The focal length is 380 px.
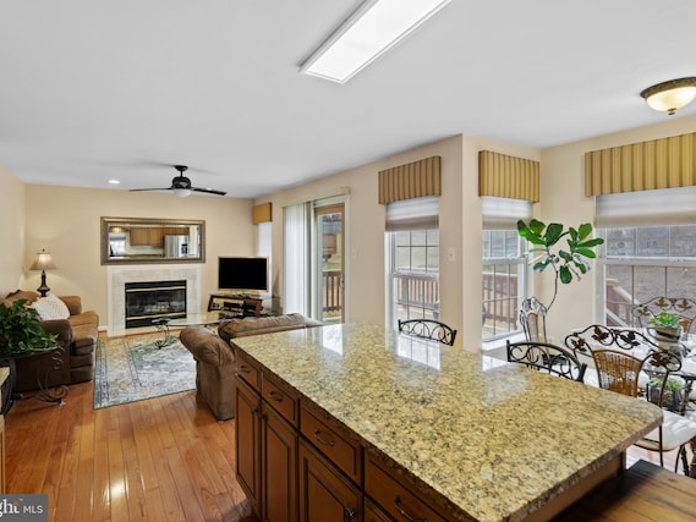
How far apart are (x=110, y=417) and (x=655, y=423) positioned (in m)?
3.73

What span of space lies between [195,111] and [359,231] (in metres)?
2.33

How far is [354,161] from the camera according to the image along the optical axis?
4.42 m

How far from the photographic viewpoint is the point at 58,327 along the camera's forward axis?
381 cm

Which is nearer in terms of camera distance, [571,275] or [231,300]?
[571,275]

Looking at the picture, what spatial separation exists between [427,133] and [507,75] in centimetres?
114

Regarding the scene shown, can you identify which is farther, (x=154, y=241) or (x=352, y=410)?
(x=154, y=241)

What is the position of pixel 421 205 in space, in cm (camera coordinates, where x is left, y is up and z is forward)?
(-75, 56, 382)

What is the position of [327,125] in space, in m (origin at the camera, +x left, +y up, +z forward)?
(0.17, 1.13, 3.14)

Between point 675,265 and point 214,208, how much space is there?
677 centimetres

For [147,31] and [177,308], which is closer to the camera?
[147,31]

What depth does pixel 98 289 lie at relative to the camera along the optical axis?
630 cm

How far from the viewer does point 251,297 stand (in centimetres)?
647

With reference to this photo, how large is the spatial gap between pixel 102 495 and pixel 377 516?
2.02 m

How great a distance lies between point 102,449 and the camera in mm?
2758

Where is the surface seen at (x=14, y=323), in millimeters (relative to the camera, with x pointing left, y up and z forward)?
(2813, -526, 3245)

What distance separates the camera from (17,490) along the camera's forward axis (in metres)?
2.26

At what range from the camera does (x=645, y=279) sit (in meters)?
3.27

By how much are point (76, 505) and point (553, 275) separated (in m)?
4.22

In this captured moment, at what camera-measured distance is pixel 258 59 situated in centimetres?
205

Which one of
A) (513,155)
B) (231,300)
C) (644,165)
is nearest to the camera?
(644,165)

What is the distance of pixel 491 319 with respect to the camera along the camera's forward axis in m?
3.83

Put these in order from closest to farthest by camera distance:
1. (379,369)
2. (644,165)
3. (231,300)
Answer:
(379,369) → (644,165) → (231,300)
